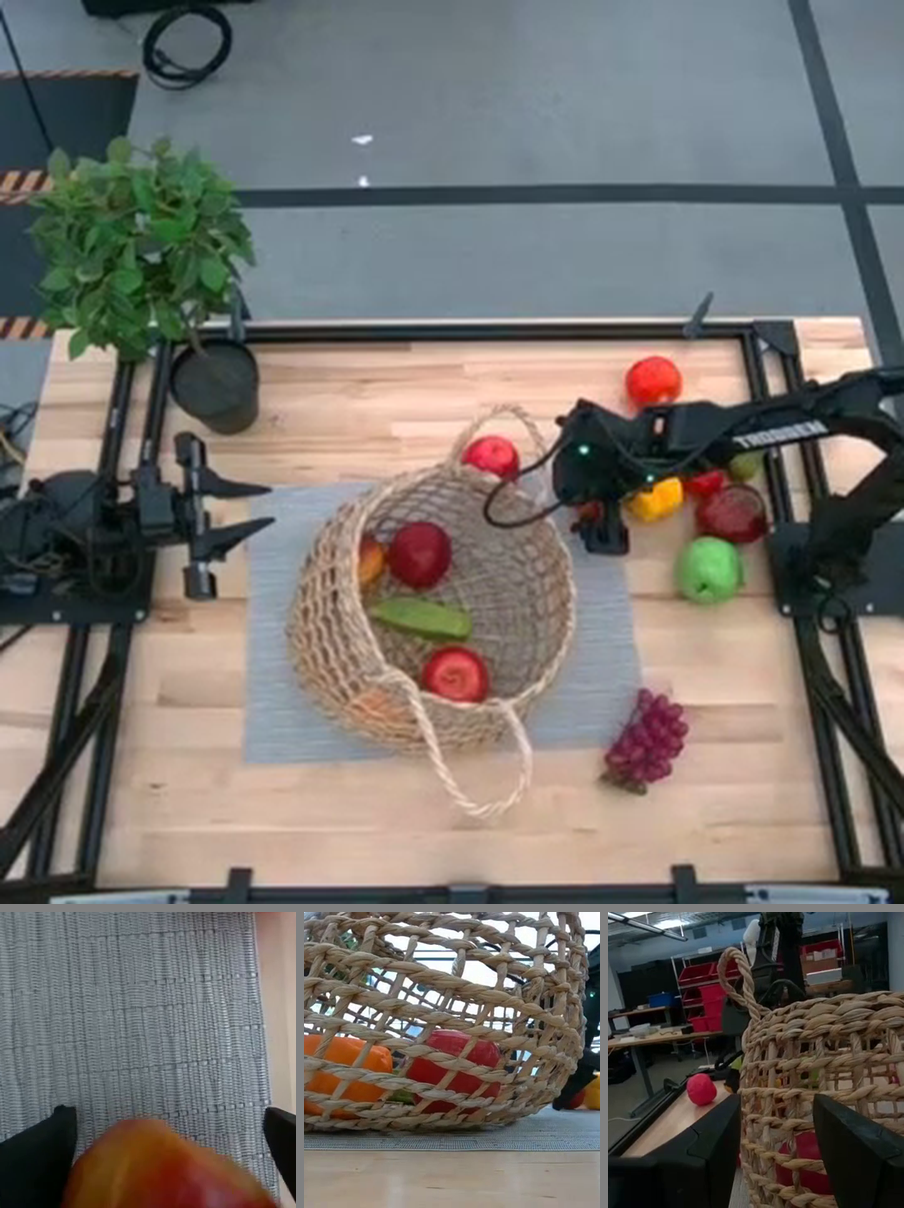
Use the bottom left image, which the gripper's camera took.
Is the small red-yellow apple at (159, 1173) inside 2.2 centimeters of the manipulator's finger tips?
No.
